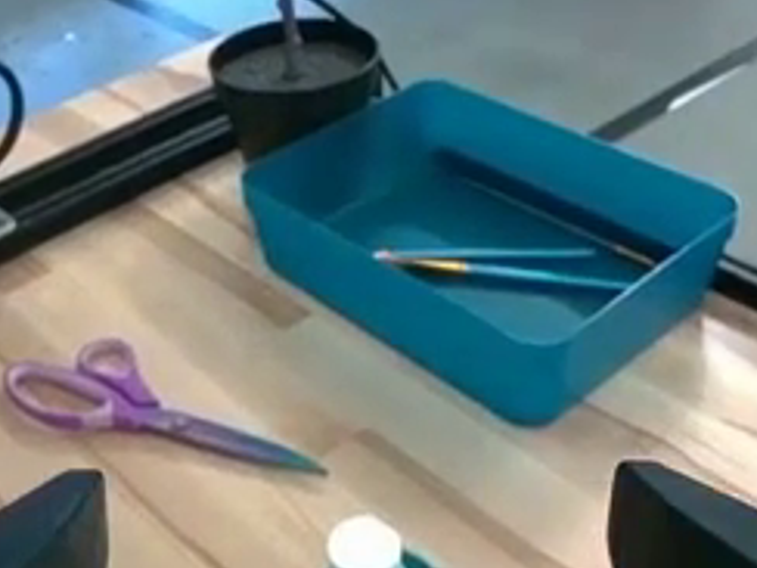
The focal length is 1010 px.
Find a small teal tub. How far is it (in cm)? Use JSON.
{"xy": [438, 172], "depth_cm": 74.2}
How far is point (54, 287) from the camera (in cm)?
68.7
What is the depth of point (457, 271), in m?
0.649
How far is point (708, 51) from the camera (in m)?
2.693
